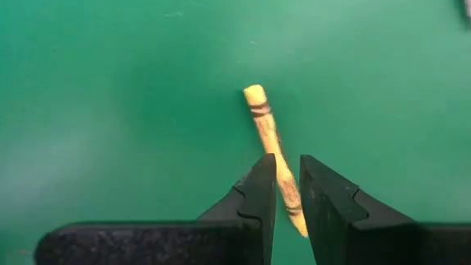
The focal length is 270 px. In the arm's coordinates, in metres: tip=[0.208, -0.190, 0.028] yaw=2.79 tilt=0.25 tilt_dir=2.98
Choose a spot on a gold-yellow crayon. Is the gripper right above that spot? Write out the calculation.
Gold-yellow crayon: pixel (254, 92)
Going straight down, the gripper lands at: (272, 143)
Gap right in the picture ≈ -0.008 m
Gap up in the picture ≈ 0.026 m
Picture right, in the arm's axes = (cos(yaw), sin(yaw)) = (cos(2.79), sin(2.79)) = (-0.939, 0.344)
Picture up, in the arm's axes = (-sin(yaw), cos(yaw)) = (-0.344, -0.939)
Move = gap right × picture right + gap up × picture up = -0.008 × (-0.939, 0.344) + 0.026 × (-0.344, -0.939) = (-0.001, -0.027) m
Target = tip + move = (0.208, -0.190) + (-0.001, -0.027) = (0.207, -0.217) m
Distance to move = √((-0.001)² + (-0.027)²) = 0.027 m
Lined up (within 0.02 m)? 0.027 ≥ 0.02, so no
